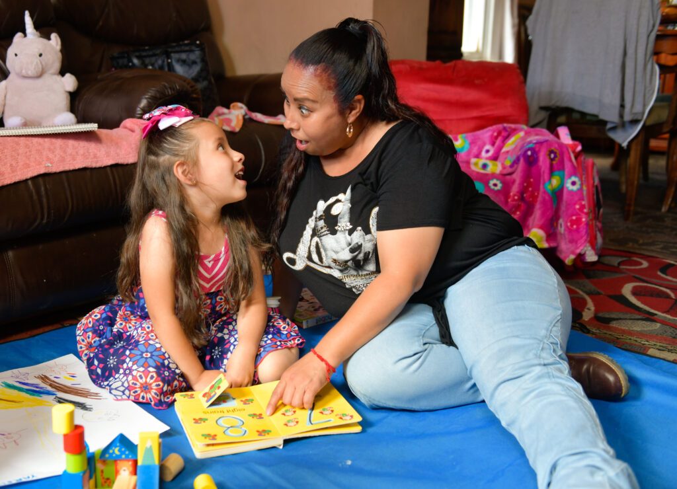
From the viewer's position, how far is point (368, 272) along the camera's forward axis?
1.26 meters

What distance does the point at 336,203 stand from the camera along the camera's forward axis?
49.0 inches

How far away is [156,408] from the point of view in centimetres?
120

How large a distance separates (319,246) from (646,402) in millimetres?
704

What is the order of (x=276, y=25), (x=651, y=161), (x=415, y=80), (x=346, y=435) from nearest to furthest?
(x=346, y=435) → (x=415, y=80) → (x=276, y=25) → (x=651, y=161)

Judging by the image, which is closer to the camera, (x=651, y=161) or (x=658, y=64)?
(x=658, y=64)

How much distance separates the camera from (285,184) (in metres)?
1.35

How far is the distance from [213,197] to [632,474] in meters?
0.85

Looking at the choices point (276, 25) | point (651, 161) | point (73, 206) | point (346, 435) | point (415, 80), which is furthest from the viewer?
point (651, 161)

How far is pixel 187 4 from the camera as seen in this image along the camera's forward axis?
2.72 metres

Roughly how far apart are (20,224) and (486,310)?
3.55 ft

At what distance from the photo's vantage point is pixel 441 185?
1133 mm

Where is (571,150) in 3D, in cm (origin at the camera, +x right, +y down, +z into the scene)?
(77, -31, 213)

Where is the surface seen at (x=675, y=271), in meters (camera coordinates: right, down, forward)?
(1.13, 0.09, 2.16)

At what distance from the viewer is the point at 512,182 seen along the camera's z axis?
2.08 metres

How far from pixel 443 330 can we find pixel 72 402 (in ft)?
2.31

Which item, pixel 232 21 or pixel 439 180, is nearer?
pixel 439 180

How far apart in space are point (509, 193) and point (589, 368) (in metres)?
0.94

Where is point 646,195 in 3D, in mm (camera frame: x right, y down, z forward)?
(1652, -260, 3436)

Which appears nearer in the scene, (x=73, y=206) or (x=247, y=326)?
(x=247, y=326)

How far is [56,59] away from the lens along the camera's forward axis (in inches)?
78.2

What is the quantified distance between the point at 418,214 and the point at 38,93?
139cm

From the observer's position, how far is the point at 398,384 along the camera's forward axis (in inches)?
46.1
